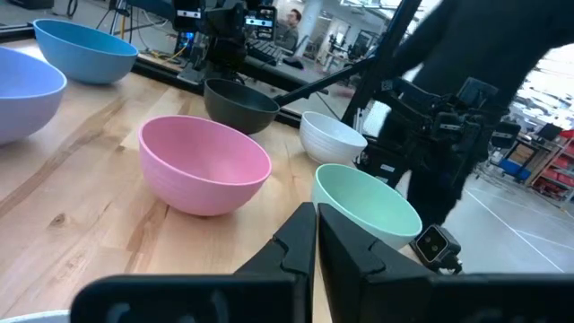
Prompt: If a marble started at the blue bowl located at (92, 56) and rolled straight toward the left edge of the photo, would it cross the photo's centre line?
Response: no

Prompt: Suppose someone pokes the lavender bowl located at (30, 84) so it slides left in the picture; does it go toward the centre or away from the centre of the frame?
Response: away from the centre

Prompt: If the lavender bowl located at (30, 84) were nudged away from the picture's centre line, which way would it travel, left or right?
Response: left

